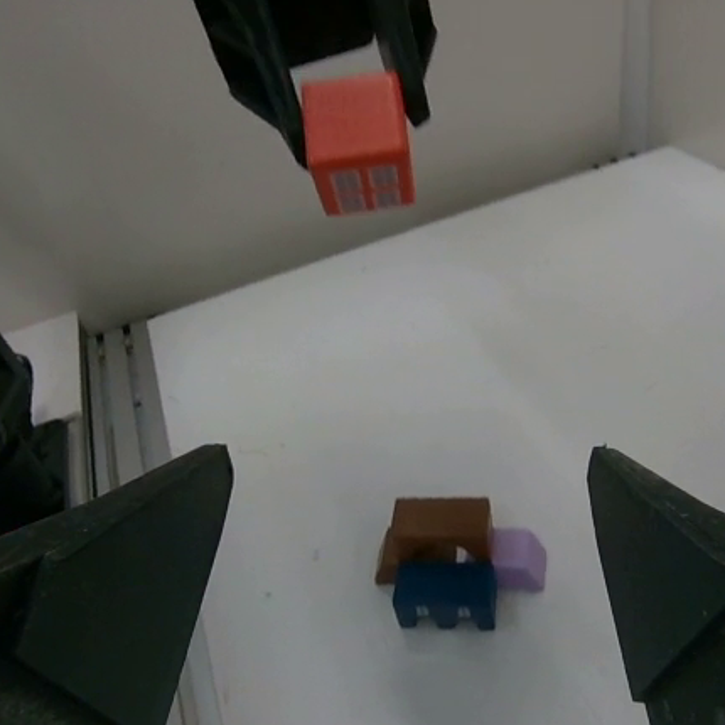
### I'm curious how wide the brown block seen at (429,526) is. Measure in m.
0.038 m

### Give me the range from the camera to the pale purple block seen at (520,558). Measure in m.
0.407 m

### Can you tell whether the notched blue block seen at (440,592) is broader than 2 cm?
yes

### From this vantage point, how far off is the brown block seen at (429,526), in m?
0.398 m

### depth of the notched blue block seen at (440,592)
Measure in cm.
39.2 cm

